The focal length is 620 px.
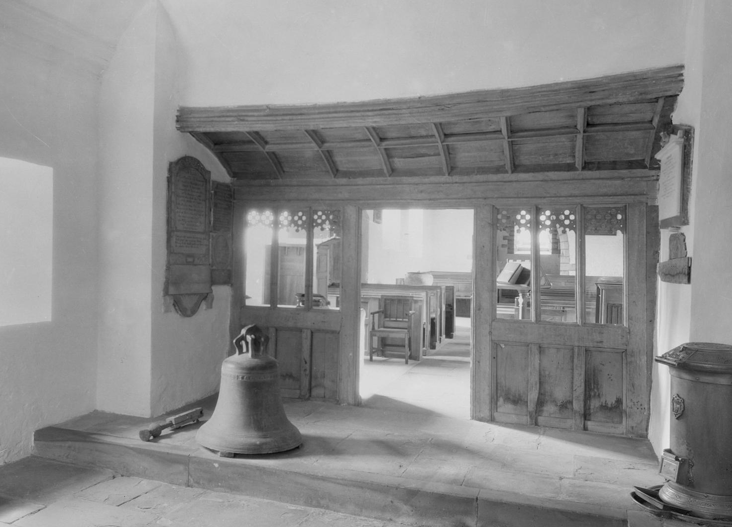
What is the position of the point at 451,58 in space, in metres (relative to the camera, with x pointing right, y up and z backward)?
(0.66, 1.60, -4.88)

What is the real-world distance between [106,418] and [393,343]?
527 centimetres

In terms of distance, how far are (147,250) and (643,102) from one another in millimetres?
4093

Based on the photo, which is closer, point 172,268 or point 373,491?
point 373,491

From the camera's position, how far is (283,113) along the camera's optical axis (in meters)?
5.30

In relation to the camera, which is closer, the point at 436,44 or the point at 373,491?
the point at 373,491

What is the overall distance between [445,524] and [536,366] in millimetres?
2096

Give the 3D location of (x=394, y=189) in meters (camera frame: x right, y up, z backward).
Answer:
(0.27, 0.71, -6.01)

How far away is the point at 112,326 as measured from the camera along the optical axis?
5365 mm

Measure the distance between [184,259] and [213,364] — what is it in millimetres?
1212

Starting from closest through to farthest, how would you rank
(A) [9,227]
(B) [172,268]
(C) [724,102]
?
(C) [724,102] → (A) [9,227] → (B) [172,268]

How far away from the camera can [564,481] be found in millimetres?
4116

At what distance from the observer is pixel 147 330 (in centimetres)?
525

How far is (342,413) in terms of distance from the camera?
5.80m

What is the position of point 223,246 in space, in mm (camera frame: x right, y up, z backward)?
(-1473, 170, -6308)

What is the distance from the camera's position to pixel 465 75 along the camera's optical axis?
15.9 ft

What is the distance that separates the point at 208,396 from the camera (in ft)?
20.0

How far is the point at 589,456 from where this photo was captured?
184 inches

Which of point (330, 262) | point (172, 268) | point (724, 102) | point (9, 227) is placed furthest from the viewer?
point (330, 262)

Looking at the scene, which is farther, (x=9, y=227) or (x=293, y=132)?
(x=293, y=132)

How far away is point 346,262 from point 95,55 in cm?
289

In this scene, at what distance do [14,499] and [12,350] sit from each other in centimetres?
114

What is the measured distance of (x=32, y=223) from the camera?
15.8ft
